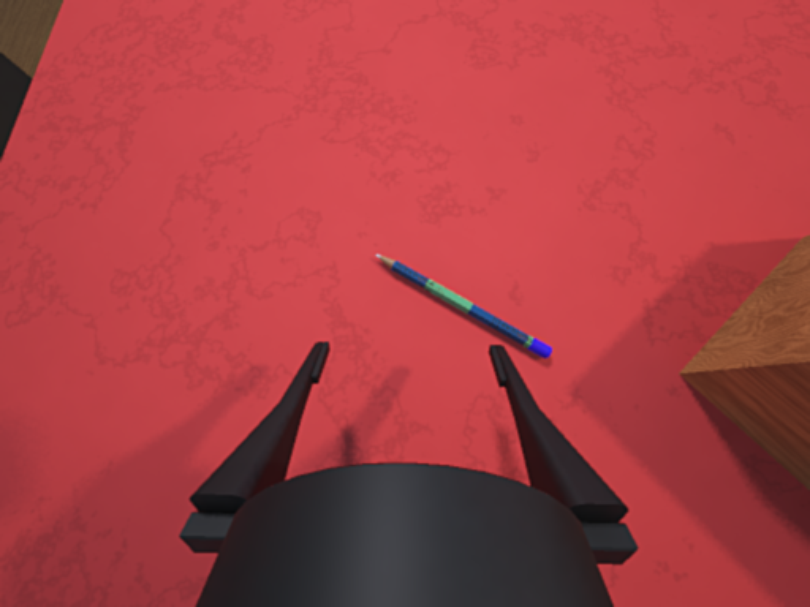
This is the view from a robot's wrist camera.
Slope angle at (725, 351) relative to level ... 90°
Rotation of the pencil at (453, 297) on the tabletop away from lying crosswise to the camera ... 32°
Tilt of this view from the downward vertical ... 17°
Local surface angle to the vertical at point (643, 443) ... 90°
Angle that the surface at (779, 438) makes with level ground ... 90°
